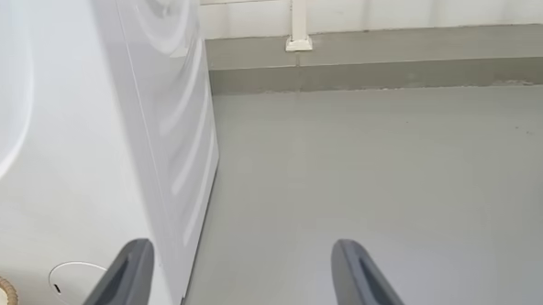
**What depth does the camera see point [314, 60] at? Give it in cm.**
115.2cm

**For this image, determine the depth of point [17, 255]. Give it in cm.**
52.3cm

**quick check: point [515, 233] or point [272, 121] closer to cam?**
point [515, 233]

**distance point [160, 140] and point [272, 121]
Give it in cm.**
54.9cm

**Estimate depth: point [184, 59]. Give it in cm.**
64.8cm

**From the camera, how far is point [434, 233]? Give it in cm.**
72.5cm

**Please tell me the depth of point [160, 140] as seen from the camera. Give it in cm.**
52.7cm

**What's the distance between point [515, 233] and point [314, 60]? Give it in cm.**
61.9cm

